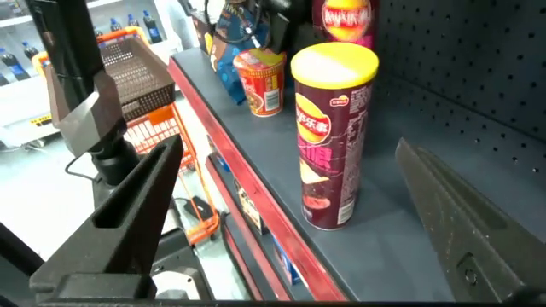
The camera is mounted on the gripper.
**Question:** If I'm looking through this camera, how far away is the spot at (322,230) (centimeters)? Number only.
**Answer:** 33

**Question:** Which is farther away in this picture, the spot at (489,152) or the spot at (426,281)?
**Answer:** spot at (489,152)

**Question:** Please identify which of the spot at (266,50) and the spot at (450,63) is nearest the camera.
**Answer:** spot at (450,63)

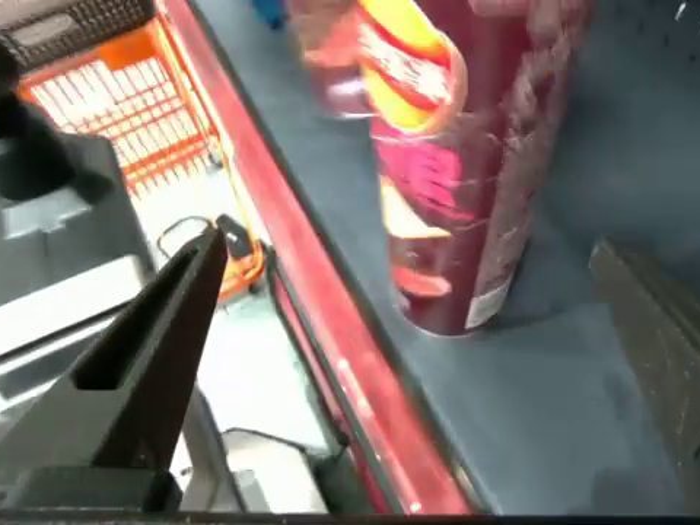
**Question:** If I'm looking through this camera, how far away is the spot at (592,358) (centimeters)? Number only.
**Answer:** 23

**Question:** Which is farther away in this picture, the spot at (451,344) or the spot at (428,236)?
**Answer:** spot at (451,344)

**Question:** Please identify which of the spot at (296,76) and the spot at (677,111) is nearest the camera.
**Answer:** spot at (677,111)

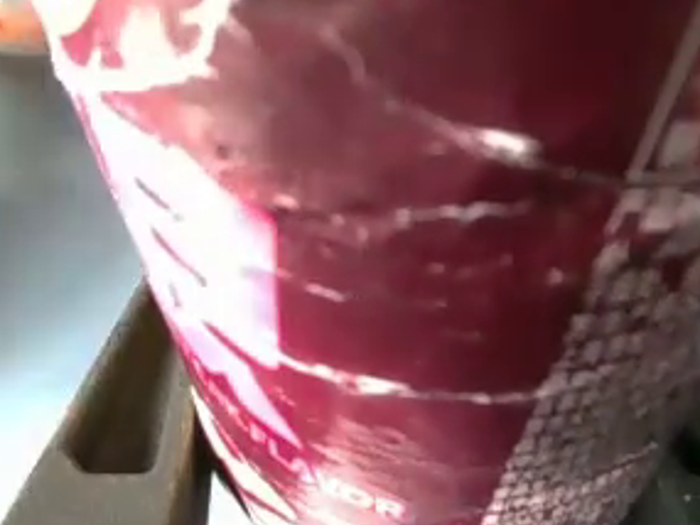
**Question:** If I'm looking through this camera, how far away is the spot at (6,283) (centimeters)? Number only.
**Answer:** 22

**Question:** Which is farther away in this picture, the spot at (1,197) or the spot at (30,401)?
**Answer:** spot at (1,197)

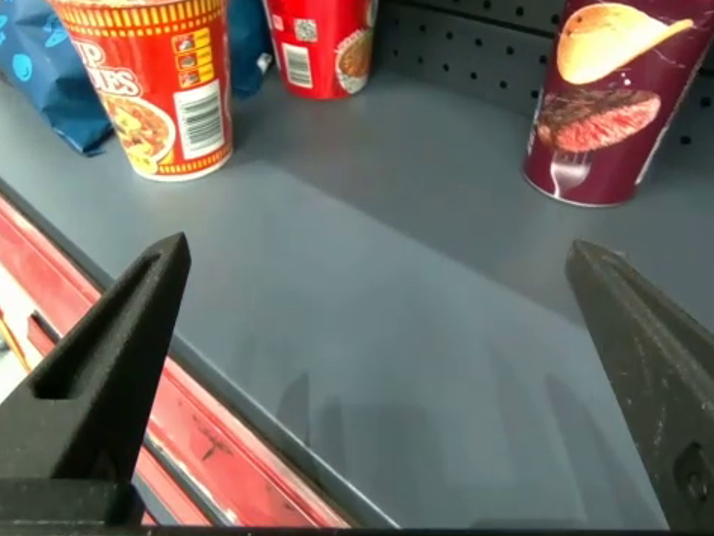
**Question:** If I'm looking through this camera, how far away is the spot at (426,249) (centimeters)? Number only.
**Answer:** 26

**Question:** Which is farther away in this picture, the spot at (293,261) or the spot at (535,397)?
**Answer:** spot at (293,261)

